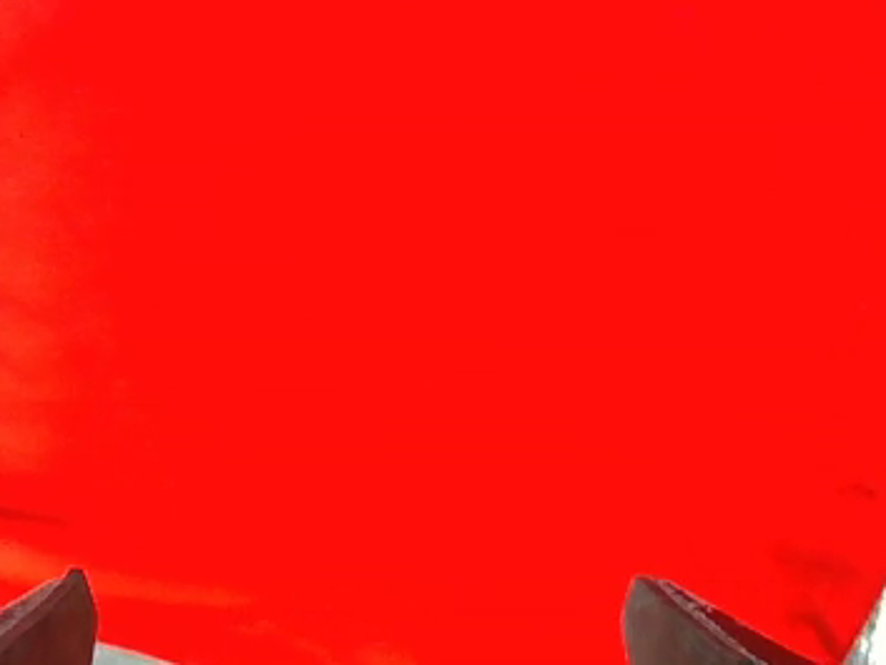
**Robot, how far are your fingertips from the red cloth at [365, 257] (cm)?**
19.3 cm, roughly.

